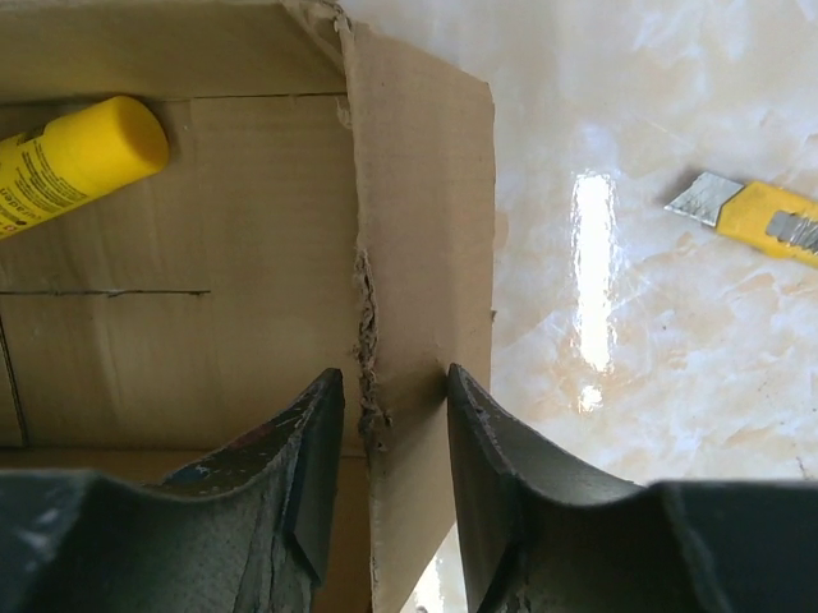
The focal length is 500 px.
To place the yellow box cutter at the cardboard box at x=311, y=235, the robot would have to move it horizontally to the left in the image.
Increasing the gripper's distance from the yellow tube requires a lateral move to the right.
